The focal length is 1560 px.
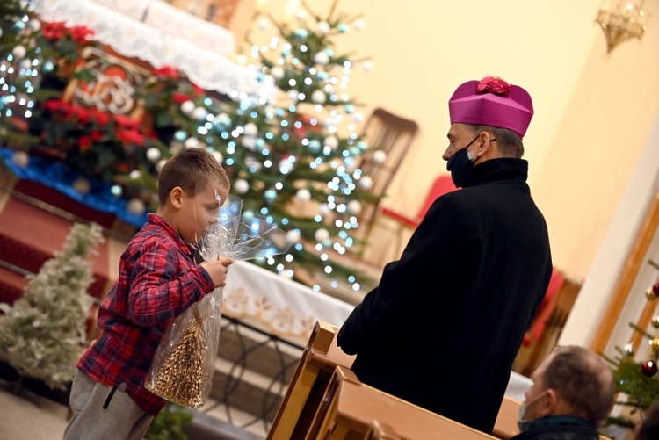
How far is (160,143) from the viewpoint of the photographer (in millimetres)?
12372

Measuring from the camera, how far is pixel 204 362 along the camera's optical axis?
439 cm

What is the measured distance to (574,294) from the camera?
1383 cm

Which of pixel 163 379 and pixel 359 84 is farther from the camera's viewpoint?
pixel 359 84

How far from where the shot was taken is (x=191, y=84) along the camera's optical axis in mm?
13271

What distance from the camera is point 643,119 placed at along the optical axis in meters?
15.1

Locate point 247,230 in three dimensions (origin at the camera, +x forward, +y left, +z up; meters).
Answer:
(4.47, 0.24, -0.03)

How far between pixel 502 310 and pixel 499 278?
8 centimetres

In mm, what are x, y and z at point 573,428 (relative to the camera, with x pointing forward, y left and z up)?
(3216, -504, -431)

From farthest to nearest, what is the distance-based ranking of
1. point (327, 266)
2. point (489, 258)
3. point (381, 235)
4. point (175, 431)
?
point (381, 235), point (327, 266), point (175, 431), point (489, 258)

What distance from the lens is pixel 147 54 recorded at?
44.1 ft

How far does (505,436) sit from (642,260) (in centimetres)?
599

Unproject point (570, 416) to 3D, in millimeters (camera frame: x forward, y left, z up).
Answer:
(3250, -504, -411)

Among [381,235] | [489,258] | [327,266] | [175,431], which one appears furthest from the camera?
[381,235]

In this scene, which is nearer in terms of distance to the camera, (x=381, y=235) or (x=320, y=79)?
(x=320, y=79)

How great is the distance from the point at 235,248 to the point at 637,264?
6.29 meters

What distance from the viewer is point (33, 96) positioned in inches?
482

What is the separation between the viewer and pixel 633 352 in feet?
25.4

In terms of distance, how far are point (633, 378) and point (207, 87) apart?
22.9 feet

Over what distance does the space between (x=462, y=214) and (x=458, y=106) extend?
24.0 inches

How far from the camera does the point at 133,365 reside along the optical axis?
426 cm

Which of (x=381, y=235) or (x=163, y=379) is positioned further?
(x=381, y=235)

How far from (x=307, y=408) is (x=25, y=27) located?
819cm
